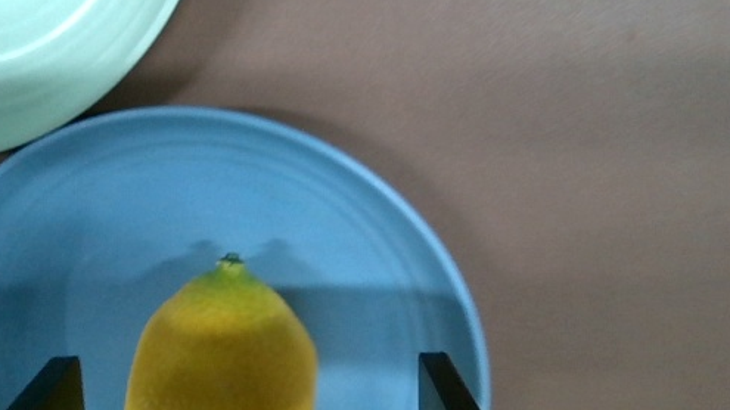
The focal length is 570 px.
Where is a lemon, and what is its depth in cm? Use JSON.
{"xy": [221, 379], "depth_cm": 15.6}
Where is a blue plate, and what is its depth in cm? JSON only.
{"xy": [87, 229], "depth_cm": 20.1}
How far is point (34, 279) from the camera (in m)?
0.207
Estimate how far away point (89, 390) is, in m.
0.217
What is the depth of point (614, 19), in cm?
18.2
